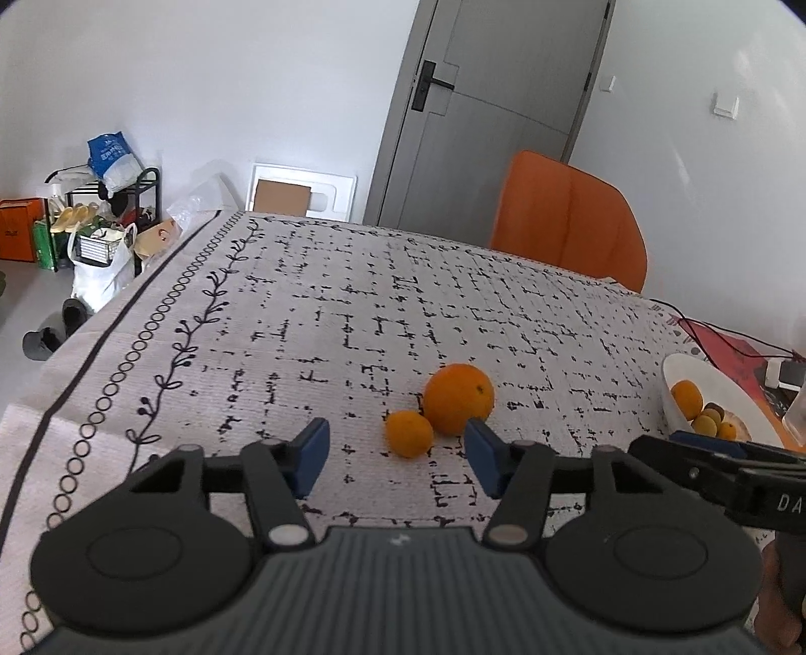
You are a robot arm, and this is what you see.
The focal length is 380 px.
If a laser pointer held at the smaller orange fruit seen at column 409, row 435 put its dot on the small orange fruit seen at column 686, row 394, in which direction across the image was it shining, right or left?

right

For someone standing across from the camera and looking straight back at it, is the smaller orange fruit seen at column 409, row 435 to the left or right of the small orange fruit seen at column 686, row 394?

right

